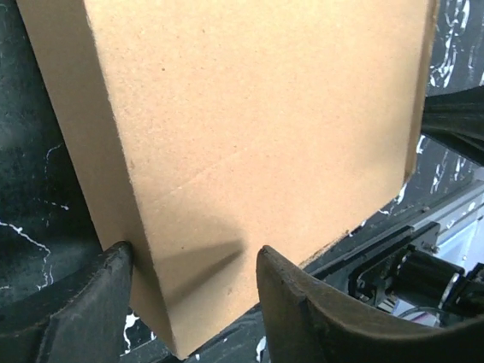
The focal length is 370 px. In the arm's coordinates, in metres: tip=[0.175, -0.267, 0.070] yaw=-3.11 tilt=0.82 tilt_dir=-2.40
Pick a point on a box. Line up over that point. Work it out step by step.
Box: pixel (237, 106)
Where the gripper would land: (193, 252)
Gap right in the picture ≈ 0.013 m
Gap up in the picture ≈ 0.057 m
Picture right, in the arm's axes = (cos(yaw), sin(yaw)) = (cos(-3.11), sin(-3.11)) = (-1.000, -0.032)
Picture up, in the arm's axes = (-sin(yaw), cos(yaw)) = (0.032, -1.000)
Move = gap right × picture right + gap up × picture up = 0.013 × (-1.000, -0.032) + 0.057 × (0.032, -1.000) = (-0.011, -0.057) m
New position = tip + move = (0.175, -0.267) + (-0.011, -0.057) = (0.164, -0.324) m
Distance to move = √((-0.011)² + (-0.057)²) = 0.058 m
Lined up before the move (within 0.02 m)? 0.058 ≥ 0.02, so no
